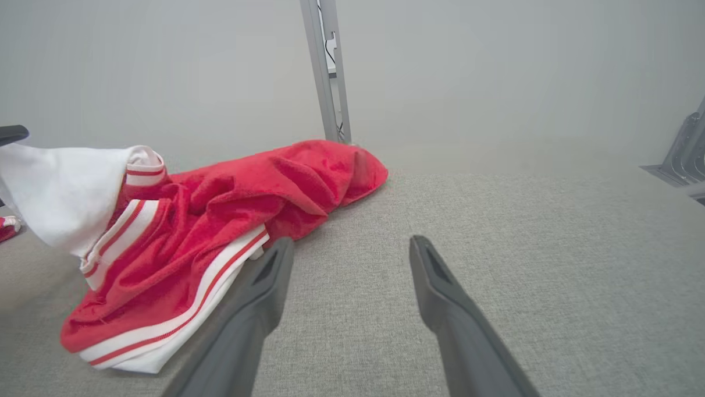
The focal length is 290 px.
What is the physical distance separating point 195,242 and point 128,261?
0.148 feet

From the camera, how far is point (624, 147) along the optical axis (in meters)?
0.808

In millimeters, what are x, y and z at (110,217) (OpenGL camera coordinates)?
(-178, -14, -204)

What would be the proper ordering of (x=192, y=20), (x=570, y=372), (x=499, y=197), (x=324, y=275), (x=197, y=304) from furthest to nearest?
(x=192, y=20), (x=499, y=197), (x=324, y=275), (x=197, y=304), (x=570, y=372)

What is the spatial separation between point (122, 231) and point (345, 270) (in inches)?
6.36

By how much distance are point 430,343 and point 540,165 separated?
0.281 meters

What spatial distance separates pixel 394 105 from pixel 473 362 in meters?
0.728

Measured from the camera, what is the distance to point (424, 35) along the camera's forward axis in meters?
0.644

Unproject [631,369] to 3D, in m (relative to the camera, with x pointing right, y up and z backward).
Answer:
(0.158, -0.097, -0.157)

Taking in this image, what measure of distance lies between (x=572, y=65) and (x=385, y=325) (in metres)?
0.813

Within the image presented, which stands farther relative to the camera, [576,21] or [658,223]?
[576,21]

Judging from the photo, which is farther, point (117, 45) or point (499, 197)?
point (117, 45)

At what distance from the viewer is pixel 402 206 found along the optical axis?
0.295m

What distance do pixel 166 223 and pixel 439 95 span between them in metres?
0.681

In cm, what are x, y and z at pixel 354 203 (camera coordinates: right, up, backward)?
(0.2, -0.6, -30.4)

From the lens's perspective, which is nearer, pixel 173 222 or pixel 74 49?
pixel 173 222

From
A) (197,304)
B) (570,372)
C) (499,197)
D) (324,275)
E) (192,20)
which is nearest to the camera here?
(570,372)

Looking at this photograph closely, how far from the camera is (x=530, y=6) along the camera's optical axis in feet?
2.006

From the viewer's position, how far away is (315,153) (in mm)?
283

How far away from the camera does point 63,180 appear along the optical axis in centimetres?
19.8

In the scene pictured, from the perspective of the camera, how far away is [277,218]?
23.5cm

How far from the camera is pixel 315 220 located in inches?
9.75

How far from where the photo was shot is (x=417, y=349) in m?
0.175
